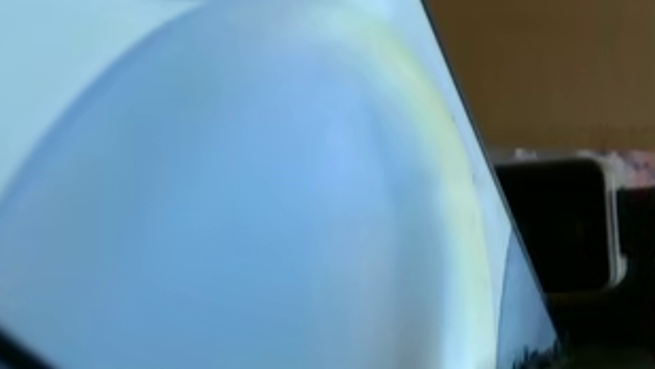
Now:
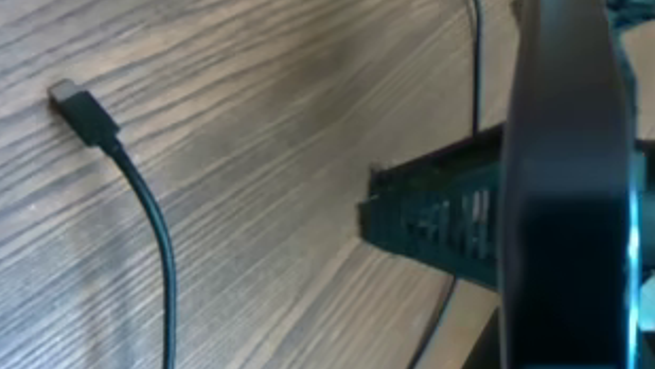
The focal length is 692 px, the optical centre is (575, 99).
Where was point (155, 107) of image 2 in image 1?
out of view
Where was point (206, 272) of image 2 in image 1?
out of view
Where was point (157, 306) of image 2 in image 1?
out of view
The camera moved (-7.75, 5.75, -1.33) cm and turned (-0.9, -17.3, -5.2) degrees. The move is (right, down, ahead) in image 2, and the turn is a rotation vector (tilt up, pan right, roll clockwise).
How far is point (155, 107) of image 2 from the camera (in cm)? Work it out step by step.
Match in image 1: out of view, so can't triangulate
Depth: about 29.6 cm
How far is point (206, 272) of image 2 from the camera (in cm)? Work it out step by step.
Match in image 1: out of view, so can't triangulate
Depth: about 32.7 cm
